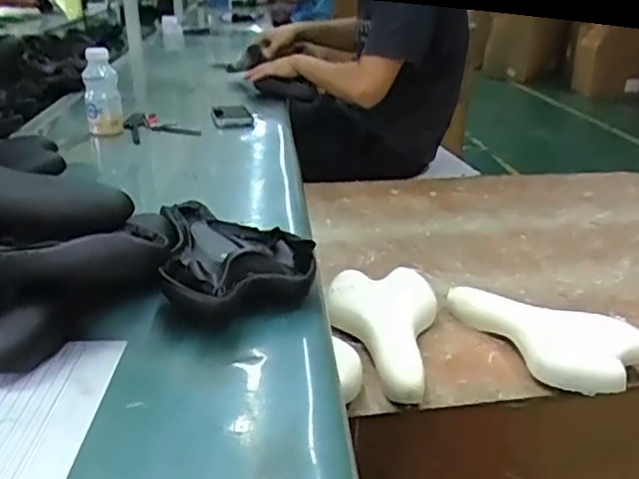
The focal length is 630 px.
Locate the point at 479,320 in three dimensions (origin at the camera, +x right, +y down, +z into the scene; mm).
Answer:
(229, 116, 898)

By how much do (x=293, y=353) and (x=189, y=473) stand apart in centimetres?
16.5

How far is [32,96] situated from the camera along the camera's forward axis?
1451 mm

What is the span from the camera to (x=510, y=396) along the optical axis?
2.487 ft

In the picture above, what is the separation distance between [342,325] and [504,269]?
1.298 feet

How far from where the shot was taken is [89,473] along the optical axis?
0.42 m

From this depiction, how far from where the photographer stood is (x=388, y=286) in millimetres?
914

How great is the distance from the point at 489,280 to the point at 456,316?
0.21m

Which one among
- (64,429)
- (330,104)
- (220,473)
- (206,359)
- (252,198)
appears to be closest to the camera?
(220,473)

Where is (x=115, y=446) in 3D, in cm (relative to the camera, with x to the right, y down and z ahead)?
(-14.5, 14.7, 44.7)

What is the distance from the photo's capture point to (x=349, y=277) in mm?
924

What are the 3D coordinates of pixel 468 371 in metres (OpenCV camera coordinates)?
(0.190, 0.168, 0.804)

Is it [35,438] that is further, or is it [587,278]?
[587,278]

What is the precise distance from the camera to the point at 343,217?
1.45m

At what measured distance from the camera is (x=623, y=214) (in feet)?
4.43

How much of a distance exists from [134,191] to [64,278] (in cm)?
76.5

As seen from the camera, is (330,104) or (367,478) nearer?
(367,478)

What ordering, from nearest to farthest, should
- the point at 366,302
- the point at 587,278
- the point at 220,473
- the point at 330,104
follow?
the point at 220,473
the point at 366,302
the point at 587,278
the point at 330,104

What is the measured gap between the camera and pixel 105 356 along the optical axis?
54.6cm

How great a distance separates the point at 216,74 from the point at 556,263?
4.218ft

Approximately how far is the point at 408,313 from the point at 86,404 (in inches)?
19.37

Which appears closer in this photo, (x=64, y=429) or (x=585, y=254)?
(x=64, y=429)

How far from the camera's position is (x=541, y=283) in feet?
3.50
